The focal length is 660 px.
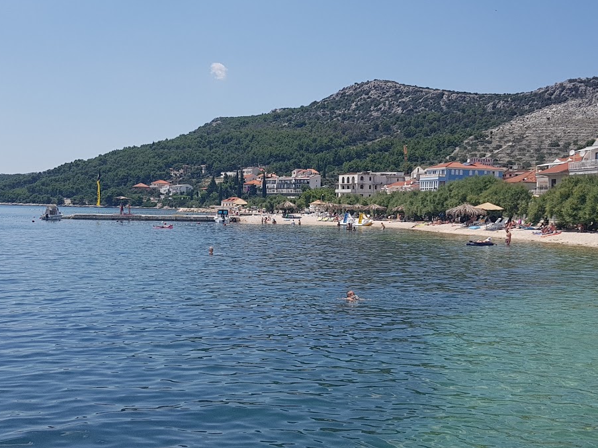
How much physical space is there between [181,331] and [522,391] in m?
12.4

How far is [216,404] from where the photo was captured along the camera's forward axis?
49.3ft

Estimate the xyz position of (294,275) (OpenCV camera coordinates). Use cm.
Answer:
(-22, 330, 4157)

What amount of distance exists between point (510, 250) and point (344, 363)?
4603 centimetres

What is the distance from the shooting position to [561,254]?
55.7 meters

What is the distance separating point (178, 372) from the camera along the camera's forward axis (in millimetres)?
17892

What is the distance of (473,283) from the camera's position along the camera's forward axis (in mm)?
36818

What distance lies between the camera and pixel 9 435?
12.9 metres

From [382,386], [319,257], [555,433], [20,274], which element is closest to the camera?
[555,433]

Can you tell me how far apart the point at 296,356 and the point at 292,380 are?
2.71 meters

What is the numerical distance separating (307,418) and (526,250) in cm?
5139

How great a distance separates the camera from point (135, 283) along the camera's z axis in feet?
123

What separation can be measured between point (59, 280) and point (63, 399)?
2450cm

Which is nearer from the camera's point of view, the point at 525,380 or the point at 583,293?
the point at 525,380

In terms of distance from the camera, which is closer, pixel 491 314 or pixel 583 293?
pixel 491 314

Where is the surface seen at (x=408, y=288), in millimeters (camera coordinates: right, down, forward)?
(5934, 3508, 35219)

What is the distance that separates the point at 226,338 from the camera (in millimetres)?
22410

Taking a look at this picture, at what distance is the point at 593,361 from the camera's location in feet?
61.9

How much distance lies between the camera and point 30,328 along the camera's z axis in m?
23.9

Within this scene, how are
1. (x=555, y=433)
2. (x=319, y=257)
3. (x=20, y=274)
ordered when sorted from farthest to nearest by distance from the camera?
(x=319, y=257)
(x=20, y=274)
(x=555, y=433)

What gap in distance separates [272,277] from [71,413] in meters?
26.9

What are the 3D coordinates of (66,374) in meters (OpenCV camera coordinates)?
(-5.99, 3.94, 17.53)

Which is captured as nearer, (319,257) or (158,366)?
(158,366)
